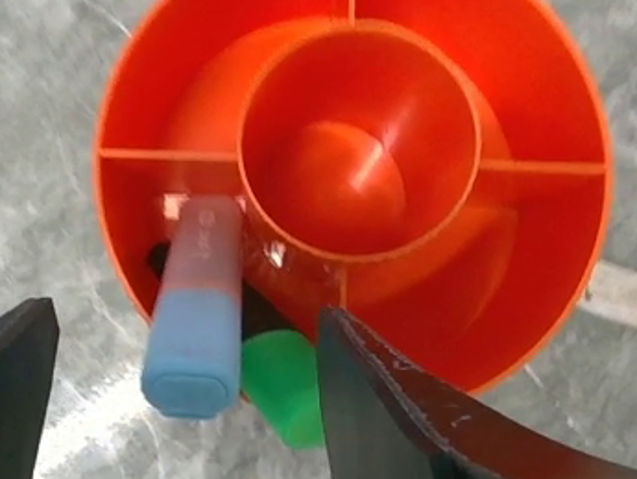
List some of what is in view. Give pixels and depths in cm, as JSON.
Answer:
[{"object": "blue-capped marker", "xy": [200, 306], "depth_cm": 18.2}, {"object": "orange organiser", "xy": [549, 139], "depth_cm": 23.4}, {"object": "green cap", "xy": [281, 385], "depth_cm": 19.1}]

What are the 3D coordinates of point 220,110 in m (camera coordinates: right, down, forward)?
(-0.034, -0.044, 0.245)

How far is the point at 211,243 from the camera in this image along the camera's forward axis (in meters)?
0.210

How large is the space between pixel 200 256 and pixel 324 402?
0.081 metres

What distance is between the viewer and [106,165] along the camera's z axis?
0.206 m

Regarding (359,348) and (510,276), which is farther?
(510,276)

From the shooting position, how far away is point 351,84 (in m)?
0.218

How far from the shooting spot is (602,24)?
32.3cm

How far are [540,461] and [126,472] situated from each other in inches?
9.72

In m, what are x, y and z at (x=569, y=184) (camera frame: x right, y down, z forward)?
(0.073, -0.016, 0.224)

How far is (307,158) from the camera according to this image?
24.3 cm

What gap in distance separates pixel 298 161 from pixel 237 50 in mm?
45

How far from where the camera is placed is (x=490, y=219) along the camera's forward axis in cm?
25.7

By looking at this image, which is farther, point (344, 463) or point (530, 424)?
point (530, 424)

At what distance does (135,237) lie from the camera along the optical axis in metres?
0.224

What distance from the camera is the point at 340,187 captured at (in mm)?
242

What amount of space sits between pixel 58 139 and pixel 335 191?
13.4 cm

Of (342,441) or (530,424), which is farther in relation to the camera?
(530,424)
